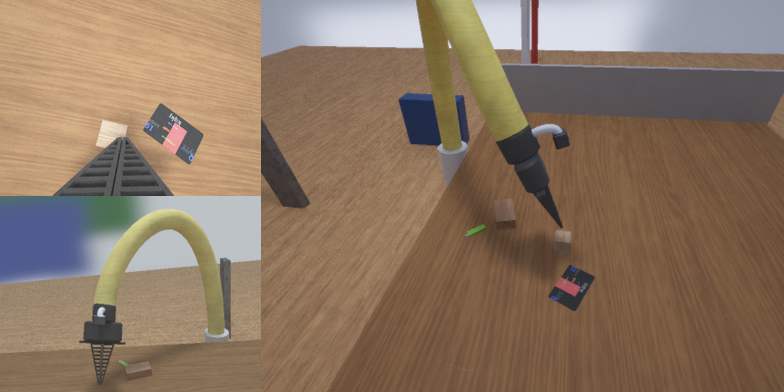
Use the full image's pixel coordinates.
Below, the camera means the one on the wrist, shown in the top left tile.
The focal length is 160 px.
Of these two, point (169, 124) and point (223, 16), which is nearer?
point (169, 124)

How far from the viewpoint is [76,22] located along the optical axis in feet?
0.858

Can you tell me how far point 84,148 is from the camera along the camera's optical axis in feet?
0.684

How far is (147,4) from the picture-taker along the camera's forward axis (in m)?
0.304

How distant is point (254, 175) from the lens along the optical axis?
0.244 metres

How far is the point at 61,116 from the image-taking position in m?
0.214

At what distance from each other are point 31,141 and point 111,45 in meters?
0.183

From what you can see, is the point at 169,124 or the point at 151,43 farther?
the point at 151,43

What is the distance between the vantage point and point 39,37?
0.242 metres

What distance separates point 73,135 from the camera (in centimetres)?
21.0

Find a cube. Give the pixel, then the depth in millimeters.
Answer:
(110, 132), 189 millimeters

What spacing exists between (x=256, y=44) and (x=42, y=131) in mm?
433

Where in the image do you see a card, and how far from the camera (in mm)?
(173, 133), 238 mm

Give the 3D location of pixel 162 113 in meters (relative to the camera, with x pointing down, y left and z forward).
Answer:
(0.024, -0.051, 0.244)

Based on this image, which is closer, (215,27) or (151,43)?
(151,43)

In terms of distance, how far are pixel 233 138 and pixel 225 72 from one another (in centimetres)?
12.1

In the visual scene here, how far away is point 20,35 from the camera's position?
0.776 feet

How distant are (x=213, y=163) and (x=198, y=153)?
0.028 meters

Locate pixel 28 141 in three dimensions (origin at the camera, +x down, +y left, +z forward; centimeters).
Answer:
(5.6, 13.0, 19.8)
